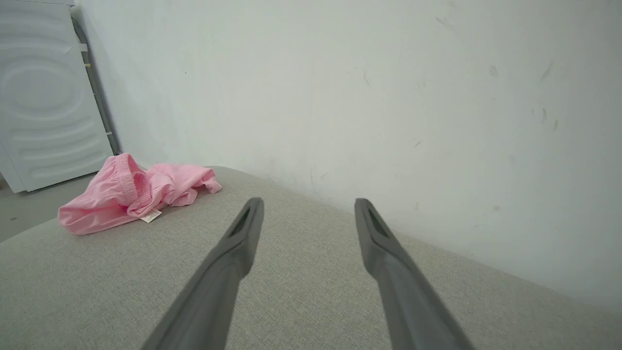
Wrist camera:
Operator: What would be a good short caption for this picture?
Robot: Crumpled pink garment on a grey surface
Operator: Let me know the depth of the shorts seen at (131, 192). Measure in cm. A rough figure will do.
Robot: 38 centimeters
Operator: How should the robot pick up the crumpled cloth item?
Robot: Pinch a raised fold and lift gently
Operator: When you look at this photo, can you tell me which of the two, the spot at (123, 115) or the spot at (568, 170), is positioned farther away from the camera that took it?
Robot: the spot at (123, 115)
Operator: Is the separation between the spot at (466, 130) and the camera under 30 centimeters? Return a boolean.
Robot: false
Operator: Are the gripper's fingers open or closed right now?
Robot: The gripper is open, with a clear gap between its two fingers.
